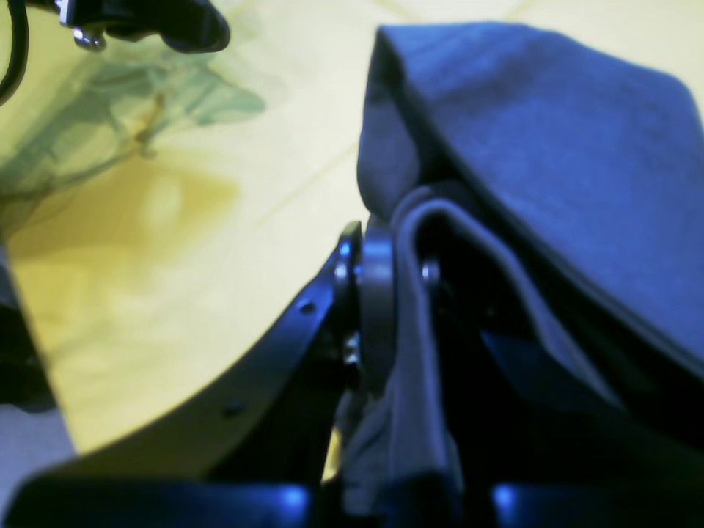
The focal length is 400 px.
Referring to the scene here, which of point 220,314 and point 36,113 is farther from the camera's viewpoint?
point 36,113

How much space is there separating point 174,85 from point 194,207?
143 mm

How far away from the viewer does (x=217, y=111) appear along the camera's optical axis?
1.172ft

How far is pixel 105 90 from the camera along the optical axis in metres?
0.404

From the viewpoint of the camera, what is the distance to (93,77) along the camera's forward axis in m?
0.418

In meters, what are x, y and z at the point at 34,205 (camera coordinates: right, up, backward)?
(-0.261, 0.048, -0.360)

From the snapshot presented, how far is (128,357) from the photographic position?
10.99 inches

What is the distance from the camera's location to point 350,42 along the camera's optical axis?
356 mm

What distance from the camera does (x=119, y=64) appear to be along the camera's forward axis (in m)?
0.417

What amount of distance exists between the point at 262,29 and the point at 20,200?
0.257 m

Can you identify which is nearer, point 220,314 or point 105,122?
point 220,314

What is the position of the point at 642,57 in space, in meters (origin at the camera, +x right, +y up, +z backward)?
(0.219, 0.156, -0.279)

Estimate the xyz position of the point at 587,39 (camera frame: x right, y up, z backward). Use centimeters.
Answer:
(18.7, 17.7, -29.8)

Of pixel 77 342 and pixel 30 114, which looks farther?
pixel 30 114

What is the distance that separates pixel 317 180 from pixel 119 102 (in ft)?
0.738

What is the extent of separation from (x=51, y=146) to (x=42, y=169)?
0.025 m

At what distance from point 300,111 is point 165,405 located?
0.236 meters

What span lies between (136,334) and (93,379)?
37 millimetres

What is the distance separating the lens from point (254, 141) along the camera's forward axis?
13.11 inches

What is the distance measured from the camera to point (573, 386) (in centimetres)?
5.9

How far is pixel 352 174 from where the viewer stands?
0.297 meters
